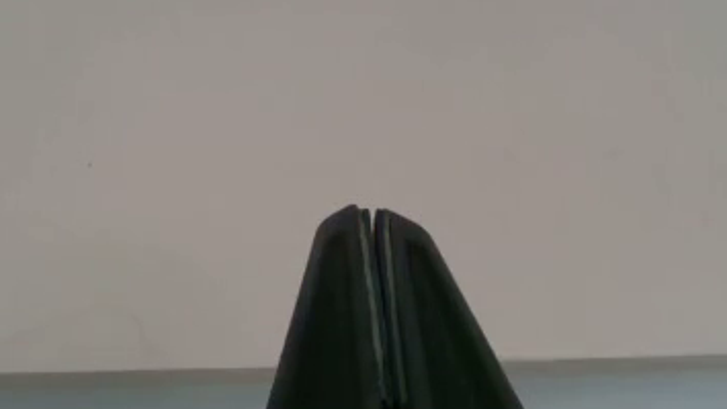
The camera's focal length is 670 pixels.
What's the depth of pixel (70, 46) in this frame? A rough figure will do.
55 cm
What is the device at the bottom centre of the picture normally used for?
It is used for grasping and holding objects.
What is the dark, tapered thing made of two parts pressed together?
A closed gripper
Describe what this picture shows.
A dark gripper with its two fingers closed points toward a plain, pale surface, with a bluish-grey strip along the bottom.
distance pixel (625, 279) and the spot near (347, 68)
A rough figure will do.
26 cm
